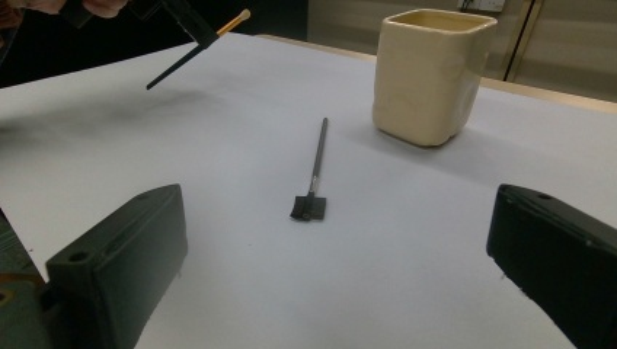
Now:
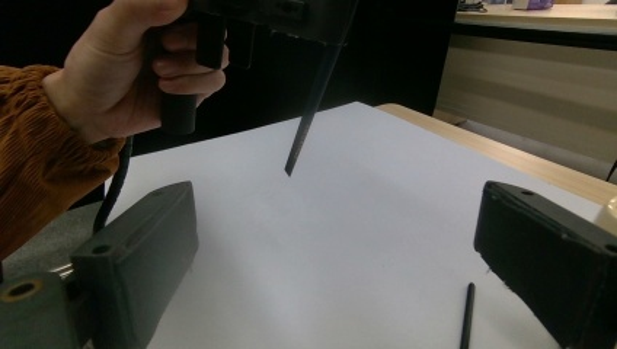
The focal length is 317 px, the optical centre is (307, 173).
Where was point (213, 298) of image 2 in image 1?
[113, 165]
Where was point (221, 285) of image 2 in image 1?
[120, 157]
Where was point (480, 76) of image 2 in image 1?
[341, 22]
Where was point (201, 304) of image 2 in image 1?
[102, 170]
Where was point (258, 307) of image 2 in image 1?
[158, 161]
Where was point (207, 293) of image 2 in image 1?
[106, 163]
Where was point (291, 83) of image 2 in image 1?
[158, 27]
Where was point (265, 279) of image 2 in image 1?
[161, 146]
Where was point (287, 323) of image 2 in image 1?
[186, 164]
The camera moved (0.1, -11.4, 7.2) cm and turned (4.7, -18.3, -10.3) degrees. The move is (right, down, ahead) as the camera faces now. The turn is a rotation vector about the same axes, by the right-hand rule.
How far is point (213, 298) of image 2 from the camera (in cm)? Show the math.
Same point in image 1: (113, 165)
Lens distortion: small
Corrected for the turn = (113, 165) rotated by (-4.7, 18.3, 10.3) degrees = (234, 169)
Shift in y = 169 - 298 = -129 px
Pixels from centre = 169 - 173 = -4 px
Depth = (focal length * move down - pixels from centre * move ahead) / shift = (317 * (-11.4) - (-4) * 7.2) / (-129) = (-3613.8 - (-28.8)) / (-129) = -3585 / (-129) = 27.8 cm
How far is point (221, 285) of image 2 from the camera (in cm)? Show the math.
Same point in image 1: (120, 157)
Lens distortion: small
Corrected for the turn = (120, 157) rotated by (-4.7, 18.3, 10.3) degrees = (241, 163)
Shift in y = 163 - 285 = -122 px
Pixels from centre = 163 - 173 = -10 px
Depth = (focal length * move down - pixels from centre * move ahead) / shift = (317 * (-11.4) - (-10) * 7.2) / (-122) = (-3613.8 - (-72)) / (-122) = -3541.8 / (-122) = 29.0 cm
